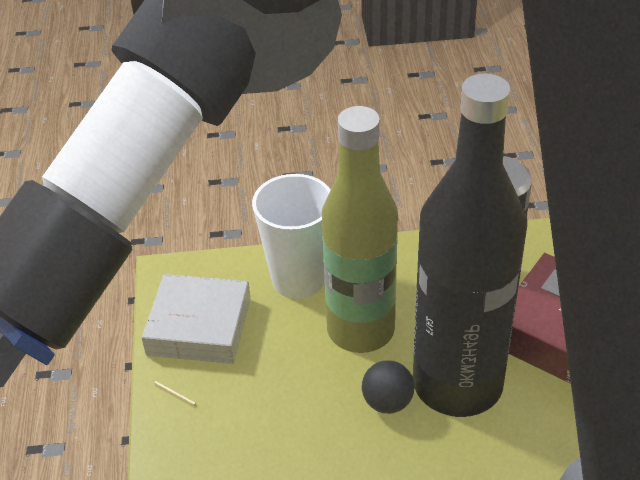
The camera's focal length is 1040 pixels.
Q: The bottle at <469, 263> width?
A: 2.9 in.
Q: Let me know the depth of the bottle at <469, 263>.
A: 28.2 in.
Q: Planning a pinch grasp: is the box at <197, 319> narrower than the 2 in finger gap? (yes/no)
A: No.
